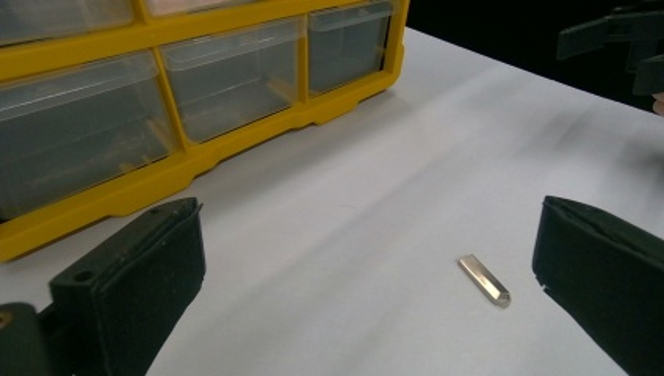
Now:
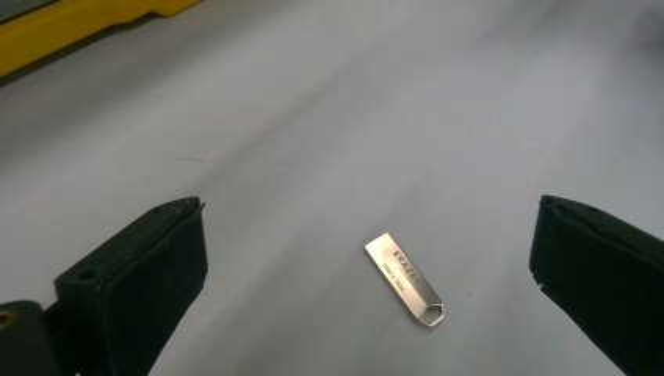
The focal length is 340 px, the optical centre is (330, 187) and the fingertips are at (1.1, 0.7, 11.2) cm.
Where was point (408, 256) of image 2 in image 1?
[486, 267]
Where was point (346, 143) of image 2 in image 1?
[440, 203]
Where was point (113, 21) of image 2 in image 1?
[292, 126]
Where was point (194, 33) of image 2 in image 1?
[336, 135]
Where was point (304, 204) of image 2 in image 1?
[418, 235]
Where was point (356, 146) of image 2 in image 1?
[446, 206]
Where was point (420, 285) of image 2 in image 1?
[495, 282]
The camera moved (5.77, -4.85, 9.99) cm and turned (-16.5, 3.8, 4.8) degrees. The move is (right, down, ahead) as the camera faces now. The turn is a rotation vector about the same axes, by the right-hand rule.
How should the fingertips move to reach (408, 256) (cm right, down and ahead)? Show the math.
Same point in image 1: (486, 267)
Lens distortion: small
With the camera's turn undone = (486, 267) rotated by (16.5, -3.8, -4.8) degrees = (458, 155)
Shift in y = 155 - 256 = -101 px
Pixels from centre = 155 - 187 = -32 px
Depth = (focal length · move down - pixels from centre · move ahead) / shift = (340 · (-4.85) - (-32) · 9.99) / (-101) = (-1649 - (-319.68)) / (-101) = -1329.32 / (-101) = 13.2 cm
Right of the camera = (x - centre x) · depth / focal length = (408 - 330) · 13.2 / 340 = 3.0 cm
Down from the camera = (y - centre y) · depth / focal length = (256 - 187) · 13.2 / 340 = 2.7 cm
From the fingertips = (right, down, depth) - fingertips = (3.0, 2.7, 13.2) - (1.1, 0.7, 11.2) = (1.9, 2.0, 2.0) cm
Between the fingers? no
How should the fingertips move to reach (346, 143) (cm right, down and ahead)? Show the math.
Same point in image 1: (440, 203)
Lens distortion: small
With the camera's turn undone = (440, 203) rotated by (16.5, -3.8, -4.8) degrees = (415, 96)
Shift in x = 415 - 346 = 69 px
Pixels from centre = 415 - 330 = 85 px
Depth = (focal length · move right - pixels from centre · move ahead) / shift = (340 · 5.77 - 85 · 9.99) / 69 = (1961.8 - 849.15) / 69 = 1112.65 / 69 = 16.1 cm
Right of the camera = (x - centre x) · depth / focal length = (346 - 330) · 16.1 / 340 = 0.8 cm
Down from the camera = (y - centre y) · depth / focal length = (143 - 187) · 16.1 / 340 = -2.1 cm
From the fingertips = (right, down, depth) - fingertips = (0.8, -2.1, 16.1) - (1.1, 0.7, 11.2) = (-0.3, -2.8, 4.9) cm
Between the fingers? no
